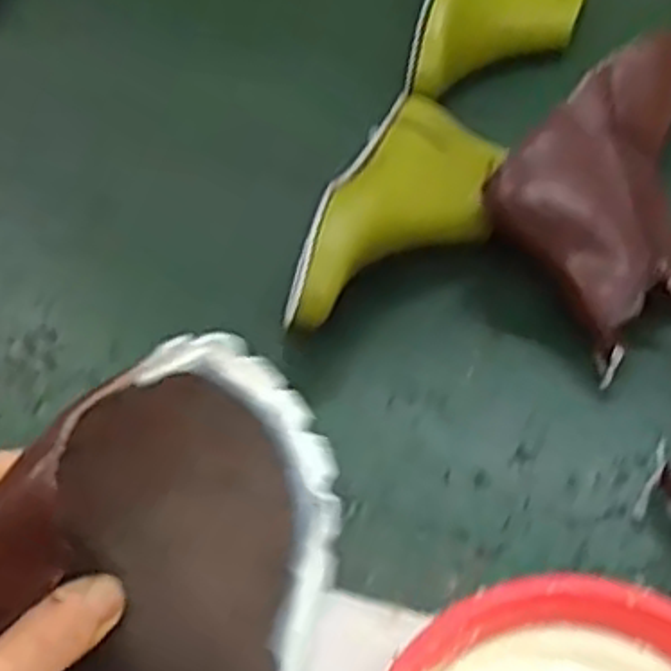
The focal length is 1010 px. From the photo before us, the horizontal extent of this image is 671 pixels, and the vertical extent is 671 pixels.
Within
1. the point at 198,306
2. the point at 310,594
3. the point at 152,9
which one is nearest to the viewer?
the point at 310,594

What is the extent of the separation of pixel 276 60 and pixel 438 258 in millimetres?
243

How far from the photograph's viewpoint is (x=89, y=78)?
2.788 ft

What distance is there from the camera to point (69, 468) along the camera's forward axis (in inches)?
13.47

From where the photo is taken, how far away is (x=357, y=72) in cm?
86.2

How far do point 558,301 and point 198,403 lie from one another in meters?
0.421

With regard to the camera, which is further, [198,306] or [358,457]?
[198,306]

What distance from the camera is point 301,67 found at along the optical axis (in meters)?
0.859

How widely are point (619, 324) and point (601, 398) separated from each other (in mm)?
51

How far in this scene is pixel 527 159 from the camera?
68.9 cm

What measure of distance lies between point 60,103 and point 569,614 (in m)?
0.587

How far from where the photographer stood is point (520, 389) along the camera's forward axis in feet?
2.196

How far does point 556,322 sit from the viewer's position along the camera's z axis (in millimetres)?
712

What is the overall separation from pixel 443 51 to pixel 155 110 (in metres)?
0.230

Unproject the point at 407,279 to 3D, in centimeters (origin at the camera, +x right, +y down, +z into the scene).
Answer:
(5.2, -3.9, 72.2)

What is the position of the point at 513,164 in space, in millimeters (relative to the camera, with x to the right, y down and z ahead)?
(122, -115, 691)

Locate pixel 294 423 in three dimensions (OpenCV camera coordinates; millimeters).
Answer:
(-15, 34, 384)

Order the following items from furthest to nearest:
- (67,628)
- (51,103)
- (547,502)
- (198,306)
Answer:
(51,103) > (198,306) > (547,502) > (67,628)

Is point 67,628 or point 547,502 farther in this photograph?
point 547,502

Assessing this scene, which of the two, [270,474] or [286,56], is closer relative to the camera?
[270,474]

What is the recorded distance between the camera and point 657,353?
2.255 feet

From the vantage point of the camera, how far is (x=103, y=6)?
93.3 centimetres

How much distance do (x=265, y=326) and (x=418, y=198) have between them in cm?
13.8
